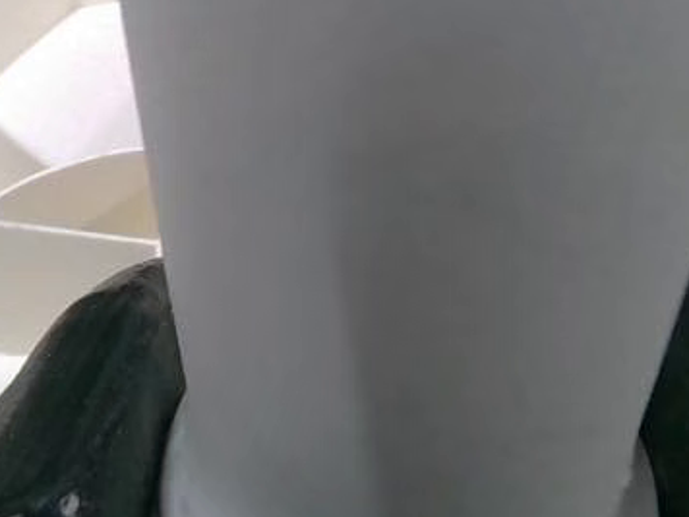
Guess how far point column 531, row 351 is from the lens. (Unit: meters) Approximately 0.053 m.
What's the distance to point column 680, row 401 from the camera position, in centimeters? Somewhere near 6.5 cm.
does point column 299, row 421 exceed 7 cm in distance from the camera No.
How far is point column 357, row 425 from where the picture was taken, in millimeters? Looks like 54 mm.
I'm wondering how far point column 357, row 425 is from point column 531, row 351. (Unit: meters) 0.013 m or so.
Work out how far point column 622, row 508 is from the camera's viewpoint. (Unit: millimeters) Somewhere near 66 mm.
